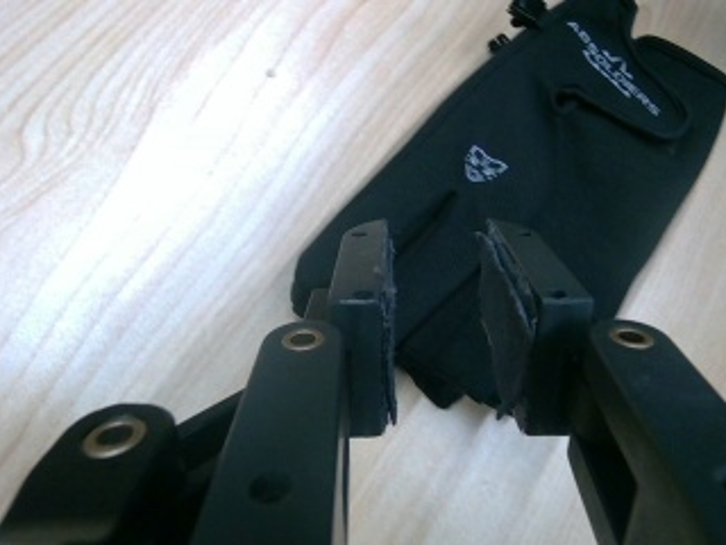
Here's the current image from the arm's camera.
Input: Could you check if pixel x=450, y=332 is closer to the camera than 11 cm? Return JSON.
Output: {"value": false}
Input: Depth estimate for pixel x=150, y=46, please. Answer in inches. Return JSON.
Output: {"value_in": 8.1}
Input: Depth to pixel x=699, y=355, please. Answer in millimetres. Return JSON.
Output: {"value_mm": 195}
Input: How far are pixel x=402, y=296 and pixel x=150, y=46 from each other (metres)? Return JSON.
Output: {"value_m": 0.145}
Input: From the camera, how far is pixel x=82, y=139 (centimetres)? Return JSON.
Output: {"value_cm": 19.1}
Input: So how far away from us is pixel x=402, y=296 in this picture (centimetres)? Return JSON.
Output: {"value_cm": 17.0}
